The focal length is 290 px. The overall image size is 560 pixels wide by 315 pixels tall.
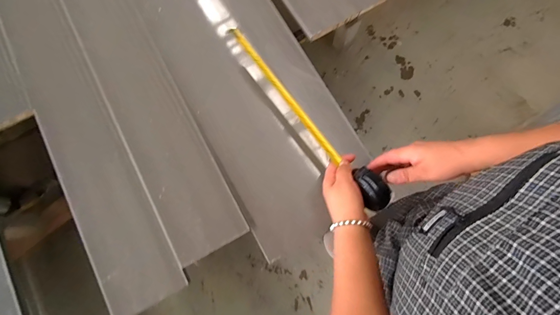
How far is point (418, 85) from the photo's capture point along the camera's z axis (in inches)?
58.28

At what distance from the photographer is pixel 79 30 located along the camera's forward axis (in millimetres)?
634

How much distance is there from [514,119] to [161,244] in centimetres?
161.2

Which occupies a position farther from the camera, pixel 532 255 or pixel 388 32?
pixel 388 32

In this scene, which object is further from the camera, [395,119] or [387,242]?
[395,119]

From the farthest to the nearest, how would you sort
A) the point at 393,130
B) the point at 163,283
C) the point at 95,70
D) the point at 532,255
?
the point at 393,130 > the point at 95,70 > the point at 163,283 > the point at 532,255

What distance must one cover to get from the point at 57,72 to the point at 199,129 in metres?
0.333

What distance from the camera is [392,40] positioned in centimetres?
154.5

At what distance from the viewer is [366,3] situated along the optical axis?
2.107 feet

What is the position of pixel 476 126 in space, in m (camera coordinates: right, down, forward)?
(0.927, -0.148, 1.380)

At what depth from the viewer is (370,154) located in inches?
54.93

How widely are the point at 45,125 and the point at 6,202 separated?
2.063 feet

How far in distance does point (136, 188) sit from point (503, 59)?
177.1 centimetres

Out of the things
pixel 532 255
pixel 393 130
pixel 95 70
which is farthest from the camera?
pixel 393 130

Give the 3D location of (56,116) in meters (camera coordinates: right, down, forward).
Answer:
(-0.445, -0.081, 0.583)

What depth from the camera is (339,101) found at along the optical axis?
4.781ft

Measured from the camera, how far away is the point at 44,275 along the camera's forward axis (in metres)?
1.188

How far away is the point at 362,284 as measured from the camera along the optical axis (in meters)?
0.377

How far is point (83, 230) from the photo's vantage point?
51.6 cm

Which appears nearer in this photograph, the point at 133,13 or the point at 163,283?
the point at 163,283

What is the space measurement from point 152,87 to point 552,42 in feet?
6.274

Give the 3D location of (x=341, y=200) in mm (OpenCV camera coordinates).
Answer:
(92, 64, 436)

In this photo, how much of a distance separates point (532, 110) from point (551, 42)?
412 millimetres
